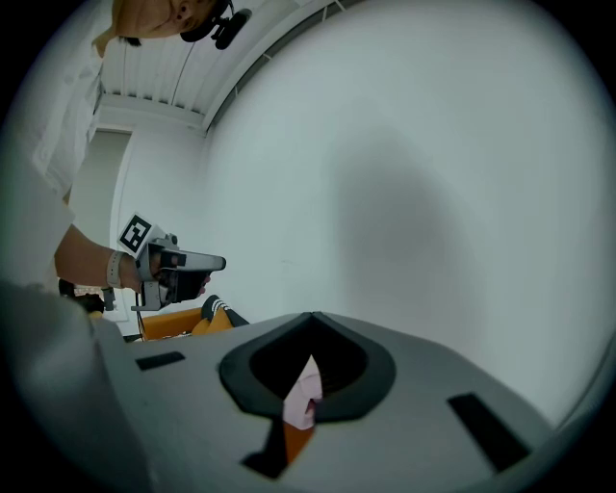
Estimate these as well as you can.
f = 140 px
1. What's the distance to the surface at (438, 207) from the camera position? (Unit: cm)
around 23.5 cm
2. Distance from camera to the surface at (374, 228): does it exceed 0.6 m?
no
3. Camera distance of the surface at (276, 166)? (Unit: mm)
around 566 mm
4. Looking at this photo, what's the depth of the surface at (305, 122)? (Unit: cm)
around 46.8 cm
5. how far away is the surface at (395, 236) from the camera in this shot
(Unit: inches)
around 11.6 in
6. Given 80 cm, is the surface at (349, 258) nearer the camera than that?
yes
